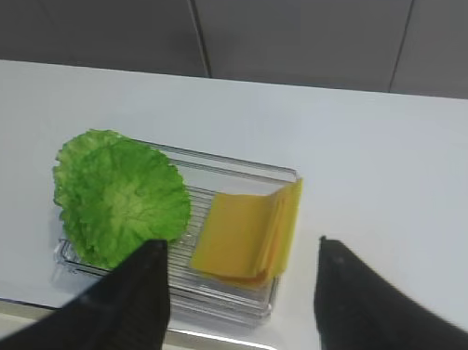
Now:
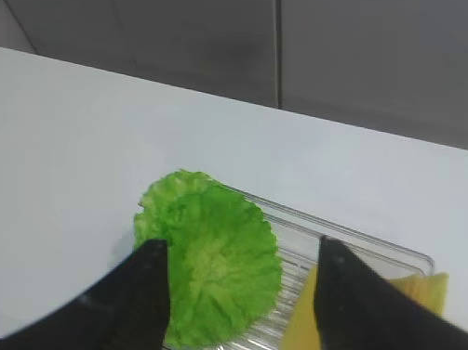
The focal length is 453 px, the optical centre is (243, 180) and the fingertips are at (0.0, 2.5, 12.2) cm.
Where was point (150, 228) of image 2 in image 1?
[68, 177]
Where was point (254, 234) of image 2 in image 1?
[163, 176]
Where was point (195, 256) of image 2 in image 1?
[112, 197]
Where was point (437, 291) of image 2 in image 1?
[296, 193]
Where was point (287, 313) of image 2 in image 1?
[196, 235]
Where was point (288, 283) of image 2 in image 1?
[196, 213]
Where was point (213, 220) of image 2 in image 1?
[124, 167]
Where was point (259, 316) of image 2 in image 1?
[173, 239]
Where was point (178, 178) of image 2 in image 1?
[90, 137]
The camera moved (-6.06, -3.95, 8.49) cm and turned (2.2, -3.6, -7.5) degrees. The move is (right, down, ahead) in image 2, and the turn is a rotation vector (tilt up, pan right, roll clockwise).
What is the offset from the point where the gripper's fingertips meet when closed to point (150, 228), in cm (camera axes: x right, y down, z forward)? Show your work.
Same point in image 1: (68, 177)
Lens distortion: small
Corrected for the turn = (68, 177) rotated by (-2.2, 3.6, 7.5) degrees = (101, 174)
Disparity in y = 174 - 228 = -54 px
Pixels from centre = 174 - 180 = -6 px
Depth = (focal length * move down - pixels from centre * move ahead) / disparity = (453 * (-3.95) - (-6) * 8.49) / (-54) = (-1789.35 - (-50.94)) / (-54) = -1738.41 / (-54) = 32.2 cm
Right of the camera = (x - centre x) * depth / focal length = (150 - 243) * 32.2 / 453 = -6.6 cm
Down from the camera = (y - centre y) * depth / focal length = (228 - 180) * 32.2 / 453 = 3.4 cm
Offset = (right, down, depth) - fingertips = (-6.6, 3.4, 32.2) - (0.0, 2.5, 12.2) = (-6.6, 0.9, 20.0) cm
If I closed now, would that point be between the fingertips? no
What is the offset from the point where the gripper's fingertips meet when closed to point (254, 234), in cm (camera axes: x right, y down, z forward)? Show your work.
Same point in image 1: (163, 176)
Lens distortion: small
Corrected for the turn = (163, 176) rotated by (-2.2, 3.6, 7.5) degrees = (192, 185)
Disparity in x = 192 - 254 = -62 px
Pixels from centre = 192 - 243 = -51 px
Depth = (focal length * move right - pixels from centre * move ahead) / disparity = (453 * (-6.06) - (-51) * 8.49) / (-62) = (-2745.18 - (-432.99)) / (-62) = -2312.19 / (-62) = 37.3 cm
Right of the camera = (x - centre x) * depth / focal length = (254 - 243) * 37.3 / 453 = 0.9 cm
Down from the camera = (y - centre y) * depth / focal length = (234 - 180) * 37.3 / 453 = 4.4 cm
Offset = (right, down, depth) - fingertips = (0.9, 4.4, 37.3) - (0.0, 2.5, 12.2) = (0.9, 1.9, 25.1) cm
If I closed now, would that point be between the fingertips? no
